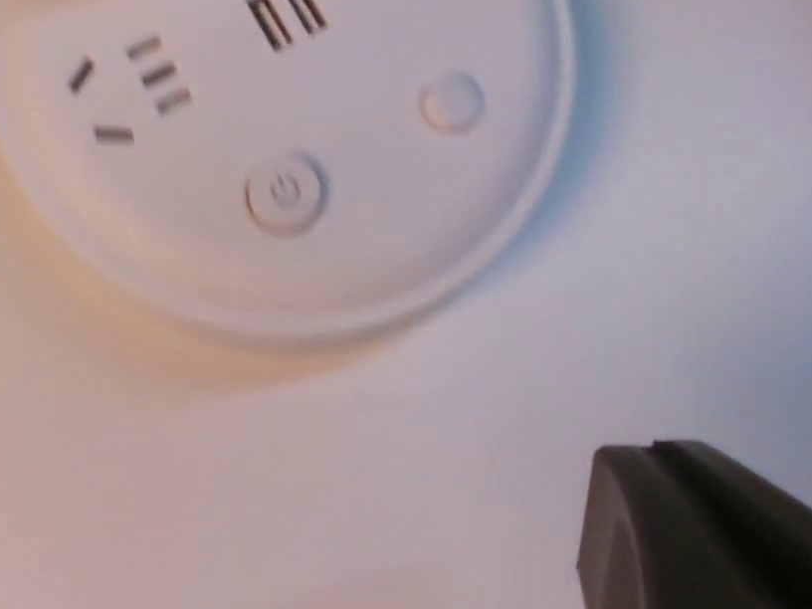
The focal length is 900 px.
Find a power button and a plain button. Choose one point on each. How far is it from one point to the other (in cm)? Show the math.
Power button: at (285, 183), depth: about 18.7 cm
Plain button: at (453, 101), depth: about 19.6 cm
Gap in the image plane: about 4.1 cm
Depth gap = 19.6 - 18.7 = 0.9 cm
Total distance = sqrt(gap in the image plane^2 + depth gap^2) = sqrt(4.1^2 + 0.9^2) = 4.2 cm
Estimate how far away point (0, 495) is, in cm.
19.9
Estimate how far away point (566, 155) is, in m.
0.229
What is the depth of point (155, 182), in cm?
18.5
